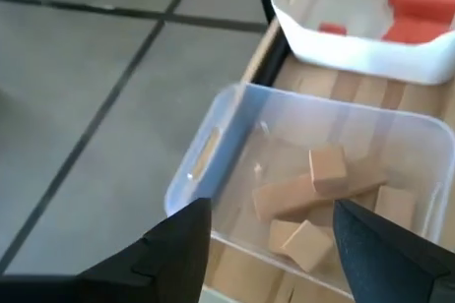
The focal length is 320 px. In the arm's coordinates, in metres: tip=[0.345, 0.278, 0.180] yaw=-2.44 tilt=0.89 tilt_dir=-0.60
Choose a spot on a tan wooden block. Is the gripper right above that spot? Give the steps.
Tan wooden block: at (308, 246)
Going straight down, the gripper lands at: (333, 282)
Gap right in the image ≈ -0.013 m
Gap up in the image ≈ 0.024 m
Image right, in the arm's axes = (cos(yaw), sin(yaw)) = (cos(-2.44), sin(-2.44)) = (-0.764, -0.645)
Image up, in the arm's axes = (-sin(yaw), cos(yaw)) = (0.645, -0.764)
Move = gap right * image right + gap up * image up = -0.013 * (-0.764, -0.645) + 0.024 * (0.645, -0.764) = (0.025, -0.010) m
New position = tip + move = (0.345, 0.278) + (0.025, -0.010) = (0.370, 0.268) m
Length of the move = sqrt(0.025^2 + (-0.010)^2) = 0.027 m
Lined up (within 0.02 m)? 0.027 >= 0.02, so no
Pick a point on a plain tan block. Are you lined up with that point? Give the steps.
Plain tan block: at (396, 202)
Going straight down, the gripper lands at: (333, 282)
Gap right in the image ≈ 0.061 m
Gap up in the image ≈ 0.060 m
Image right, in the arm's axes = (cos(yaw), sin(yaw)) = (cos(-2.44), sin(-2.44)) = (-0.764, -0.645)
Image up, in the arm's axes = (-sin(yaw), cos(yaw)) = (0.645, -0.764)
Move = gap right * image right + gap up * image up = 0.061 * (-0.764, -0.645) + 0.060 * (0.645, -0.764) = (-0.008, -0.085) m
New position = tip + move = (0.345, 0.278) + (-0.008, -0.085) = (0.337, 0.193) m
Length of the move = sqrt((-0.008)^2 + (-0.085)^2) = 0.085 m
Lined up (within 0.02 m)? 0.085 >= 0.02, so no
